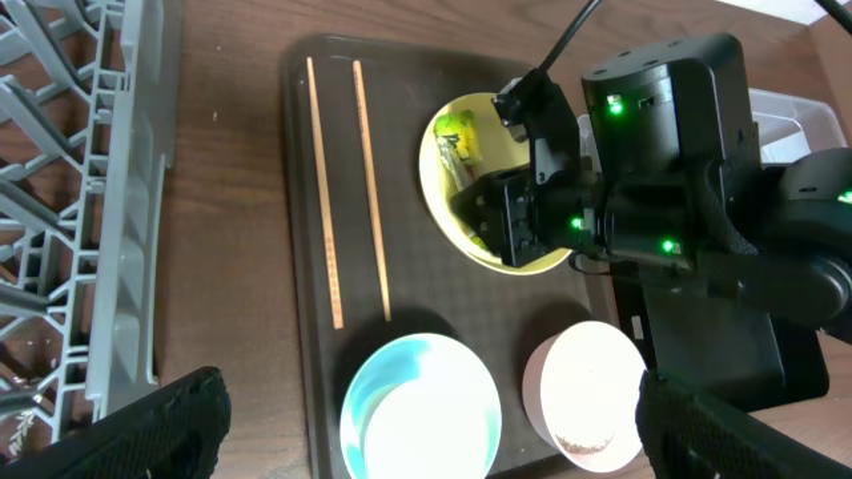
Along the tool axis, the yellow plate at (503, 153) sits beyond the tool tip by 14.4 inches.
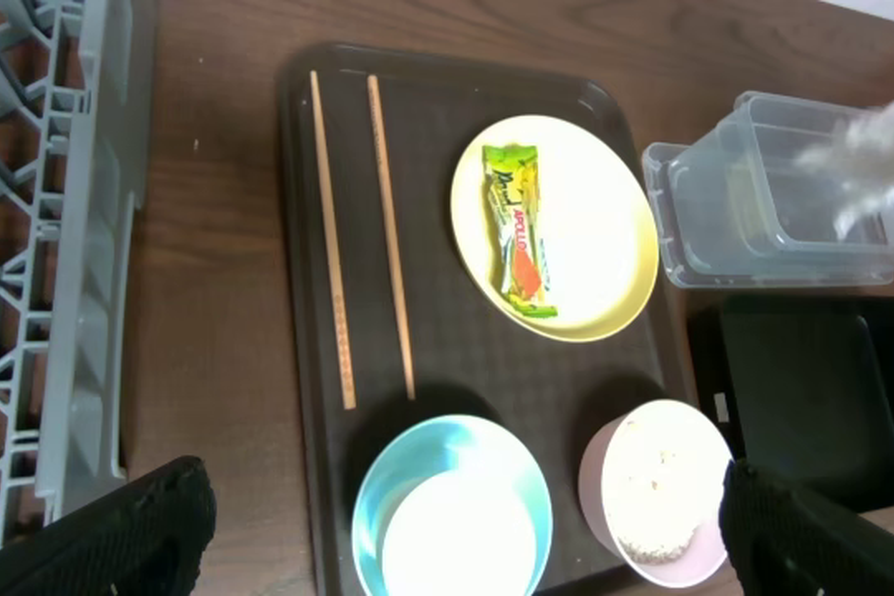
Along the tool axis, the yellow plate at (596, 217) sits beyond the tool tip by 14.5 inches.
